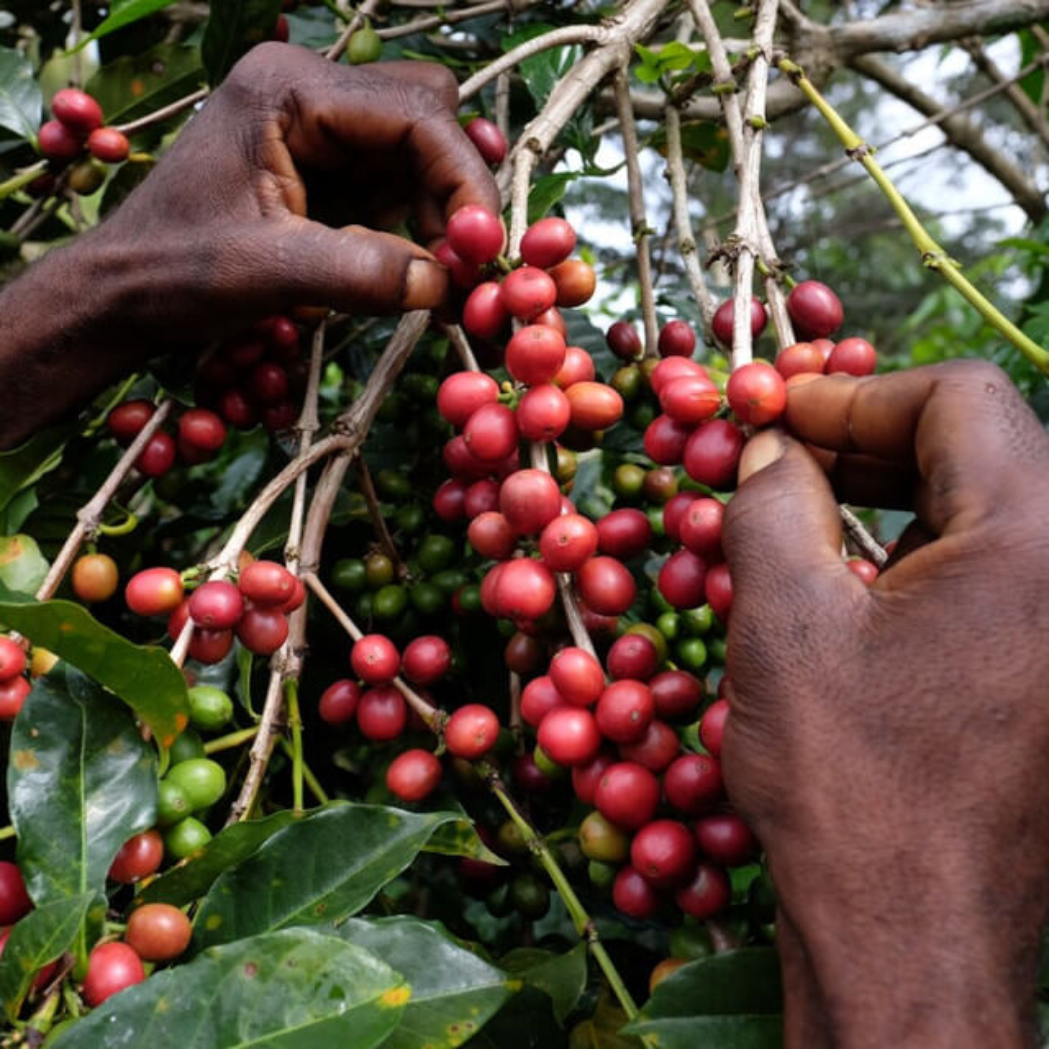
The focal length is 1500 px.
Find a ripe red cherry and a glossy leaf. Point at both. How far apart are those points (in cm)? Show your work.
Ripe red cherry: pixel (713, 453), depth ≈ 35.2 cm
Glossy leaf: pixel (315, 869), depth ≈ 33.8 cm
Gap across the image ≈ 13.1 cm
Depth gap = 35.2 - 33.8 = 1.4 cm
Total distance = √(gap across the image² + depth gap²) = √(13.1² + 1.4²) = 13.2 cm
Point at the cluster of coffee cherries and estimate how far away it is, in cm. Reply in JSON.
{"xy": [222, 607], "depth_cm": 36.1}
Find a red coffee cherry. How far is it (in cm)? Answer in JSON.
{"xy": [663, 853], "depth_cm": 33.9}
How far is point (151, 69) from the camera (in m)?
0.526
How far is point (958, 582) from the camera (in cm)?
29.5
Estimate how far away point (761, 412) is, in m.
0.338
